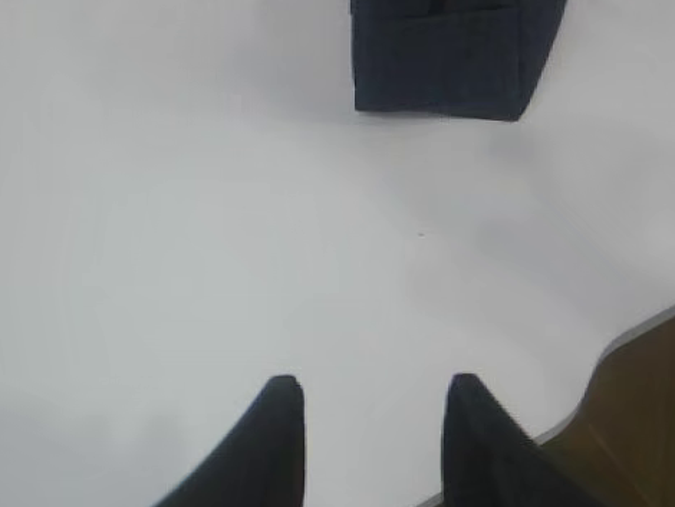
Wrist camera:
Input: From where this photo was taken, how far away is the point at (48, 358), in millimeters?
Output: 432 millimeters.
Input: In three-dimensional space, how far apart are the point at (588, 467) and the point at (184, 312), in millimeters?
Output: 811 millimeters.
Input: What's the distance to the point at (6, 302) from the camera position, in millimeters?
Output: 460 millimeters.
